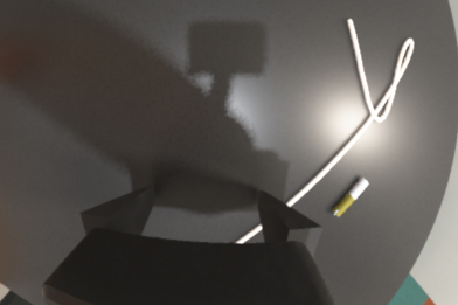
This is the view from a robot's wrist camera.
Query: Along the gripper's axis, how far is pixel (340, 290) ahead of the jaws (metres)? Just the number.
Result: 0.007
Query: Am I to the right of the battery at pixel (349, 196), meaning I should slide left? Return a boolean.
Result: False
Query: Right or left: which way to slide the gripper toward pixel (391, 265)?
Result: right
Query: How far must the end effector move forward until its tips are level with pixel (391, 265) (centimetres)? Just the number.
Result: 0.7
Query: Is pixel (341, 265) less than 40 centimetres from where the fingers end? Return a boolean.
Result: True
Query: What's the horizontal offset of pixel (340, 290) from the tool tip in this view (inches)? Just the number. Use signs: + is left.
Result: -7.6
